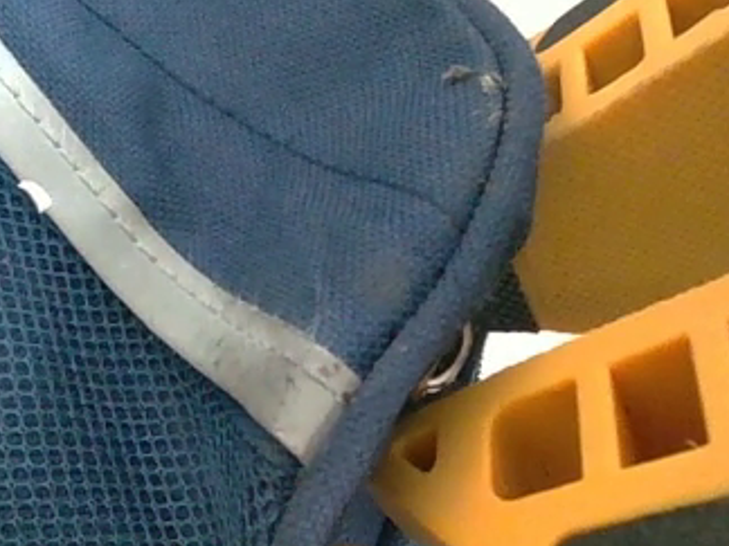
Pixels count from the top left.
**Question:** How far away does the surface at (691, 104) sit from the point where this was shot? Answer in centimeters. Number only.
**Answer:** 9.8

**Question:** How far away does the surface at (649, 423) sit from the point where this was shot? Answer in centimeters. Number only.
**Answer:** 8.1

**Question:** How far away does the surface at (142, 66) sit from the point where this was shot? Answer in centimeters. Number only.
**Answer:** 13.2

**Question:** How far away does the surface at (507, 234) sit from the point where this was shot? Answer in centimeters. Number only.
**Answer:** 9.4

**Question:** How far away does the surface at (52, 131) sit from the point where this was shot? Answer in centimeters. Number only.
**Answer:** 13.3

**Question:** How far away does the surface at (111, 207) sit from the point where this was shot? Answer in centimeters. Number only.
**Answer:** 13.3

